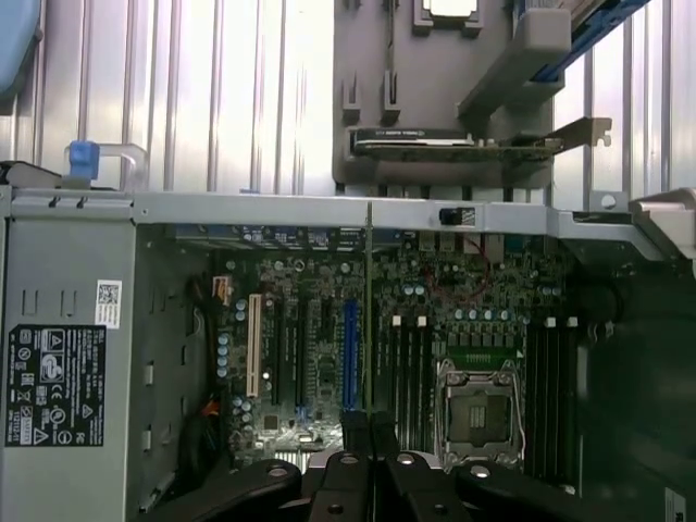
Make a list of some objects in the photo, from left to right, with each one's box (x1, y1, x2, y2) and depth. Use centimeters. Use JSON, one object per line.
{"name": "open gray computer case", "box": [0, 0, 696, 522], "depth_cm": 38.3}
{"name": "blue plastic object", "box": [69, 140, 100, 181], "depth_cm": 23.1}
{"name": "green computer motherboard", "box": [213, 227, 573, 468], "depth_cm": 37.8}
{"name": "blue plastic object", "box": [343, 299, 359, 411], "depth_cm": 37.1}
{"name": "blue plastic object", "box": [533, 0, 649, 83], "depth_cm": 29.7}

